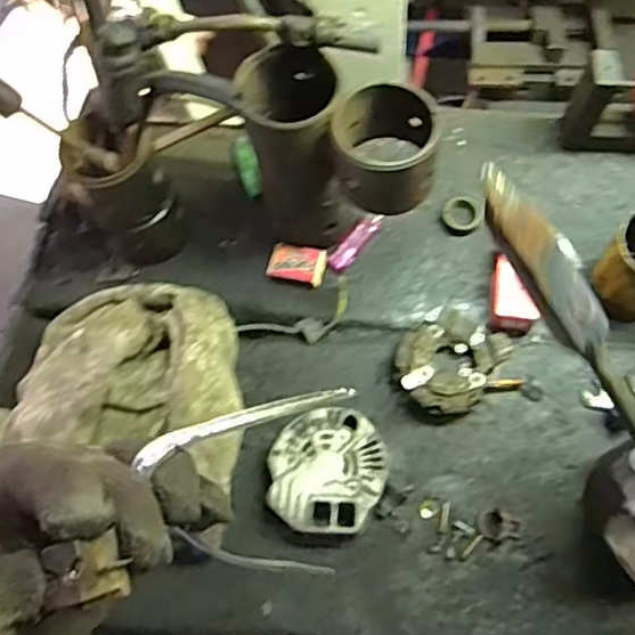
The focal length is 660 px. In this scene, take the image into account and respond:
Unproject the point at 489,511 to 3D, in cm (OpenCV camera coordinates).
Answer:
(16.3, 17.7, 63.0)

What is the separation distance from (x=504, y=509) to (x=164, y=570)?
0.31 m

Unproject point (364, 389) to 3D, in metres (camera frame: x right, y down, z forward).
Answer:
(0.050, 0.069, 0.678)

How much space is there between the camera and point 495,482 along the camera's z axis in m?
0.64

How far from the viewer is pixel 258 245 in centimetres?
74.1

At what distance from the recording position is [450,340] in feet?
2.16

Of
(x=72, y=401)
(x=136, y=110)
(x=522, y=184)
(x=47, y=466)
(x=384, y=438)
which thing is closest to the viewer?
(x=47, y=466)

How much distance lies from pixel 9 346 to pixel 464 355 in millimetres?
468

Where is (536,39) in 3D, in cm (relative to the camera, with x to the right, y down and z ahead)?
(34.1, -43.2, 94.1)

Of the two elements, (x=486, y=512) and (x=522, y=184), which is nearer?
(x=486, y=512)

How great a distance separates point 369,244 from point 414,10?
722 millimetres

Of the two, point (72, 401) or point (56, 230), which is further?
point (56, 230)

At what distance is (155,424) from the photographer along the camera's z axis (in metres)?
0.60

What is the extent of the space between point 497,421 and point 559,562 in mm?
132

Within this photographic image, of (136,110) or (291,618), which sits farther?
(291,618)

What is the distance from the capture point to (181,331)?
0.62 metres

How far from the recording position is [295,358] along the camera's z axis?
70.0cm

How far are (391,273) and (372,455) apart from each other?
19.5cm

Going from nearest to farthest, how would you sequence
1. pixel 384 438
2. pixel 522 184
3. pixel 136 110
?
pixel 136 110 → pixel 384 438 → pixel 522 184

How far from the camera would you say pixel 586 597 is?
0.61m

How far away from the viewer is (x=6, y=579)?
0.844 feet

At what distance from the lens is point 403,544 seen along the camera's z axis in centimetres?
63.3

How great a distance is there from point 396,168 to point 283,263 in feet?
0.76
